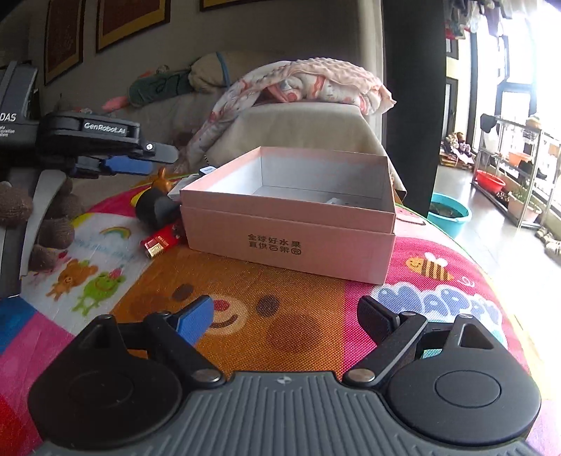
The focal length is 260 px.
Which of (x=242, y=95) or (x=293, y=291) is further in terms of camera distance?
(x=242, y=95)

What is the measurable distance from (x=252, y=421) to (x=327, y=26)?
4.466 feet

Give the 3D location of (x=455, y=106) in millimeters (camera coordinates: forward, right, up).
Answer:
(2649, 2318, 1753)

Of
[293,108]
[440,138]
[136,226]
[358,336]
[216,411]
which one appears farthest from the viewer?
[440,138]

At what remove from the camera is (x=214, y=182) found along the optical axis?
291mm

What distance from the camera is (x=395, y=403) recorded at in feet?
0.147

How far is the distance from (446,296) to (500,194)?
239.4 centimetres

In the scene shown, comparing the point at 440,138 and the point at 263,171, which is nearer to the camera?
the point at 263,171

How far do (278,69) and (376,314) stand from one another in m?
0.518

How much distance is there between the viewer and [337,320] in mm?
185

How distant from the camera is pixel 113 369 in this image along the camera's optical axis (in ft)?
0.162

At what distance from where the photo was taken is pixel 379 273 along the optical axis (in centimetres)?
20.7

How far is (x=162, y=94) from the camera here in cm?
103.3

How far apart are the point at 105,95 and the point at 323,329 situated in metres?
1.950

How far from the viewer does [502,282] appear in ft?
3.098

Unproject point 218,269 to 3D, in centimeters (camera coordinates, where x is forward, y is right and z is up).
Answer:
(24.1, -6.2, -3.1)

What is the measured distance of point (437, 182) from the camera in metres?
2.079

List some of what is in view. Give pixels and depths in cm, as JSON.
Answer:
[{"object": "orange figurine", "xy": [163, 179], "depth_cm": 35.8}, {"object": "sofa", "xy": [302, 130], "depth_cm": 46.5}, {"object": "pink patterned blanket", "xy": [316, 81], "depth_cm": 46.5}]
